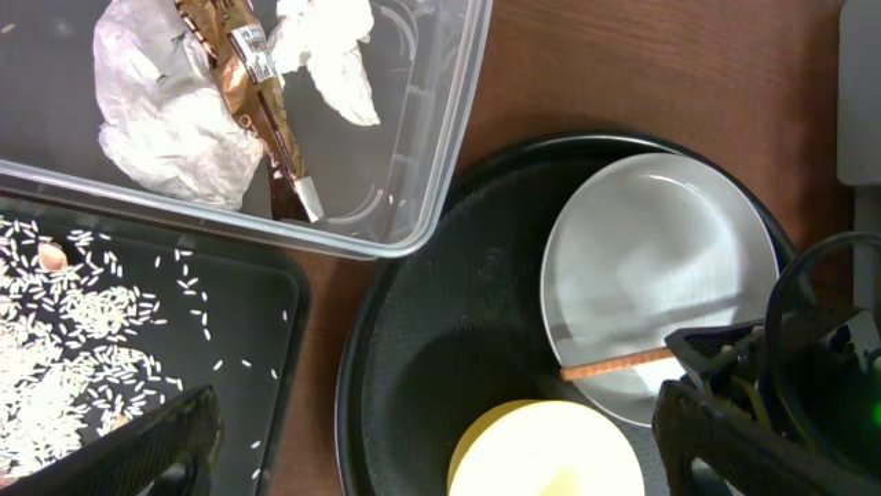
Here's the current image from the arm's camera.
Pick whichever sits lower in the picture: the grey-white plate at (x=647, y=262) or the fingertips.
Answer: The fingertips.
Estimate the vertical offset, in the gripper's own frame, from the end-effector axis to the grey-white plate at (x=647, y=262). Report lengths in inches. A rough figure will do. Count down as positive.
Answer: 3
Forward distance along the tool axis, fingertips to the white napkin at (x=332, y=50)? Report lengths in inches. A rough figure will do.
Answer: 8
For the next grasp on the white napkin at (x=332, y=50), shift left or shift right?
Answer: left
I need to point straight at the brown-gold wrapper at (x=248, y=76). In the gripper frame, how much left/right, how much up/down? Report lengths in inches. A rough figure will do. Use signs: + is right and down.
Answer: [-4, -2]
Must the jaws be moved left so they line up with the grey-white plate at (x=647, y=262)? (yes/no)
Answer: No.
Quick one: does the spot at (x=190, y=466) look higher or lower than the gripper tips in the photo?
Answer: Lower.
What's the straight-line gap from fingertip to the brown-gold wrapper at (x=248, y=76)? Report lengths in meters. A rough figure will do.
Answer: 0.22
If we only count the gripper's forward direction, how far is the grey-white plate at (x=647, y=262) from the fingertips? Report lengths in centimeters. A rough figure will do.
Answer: 22
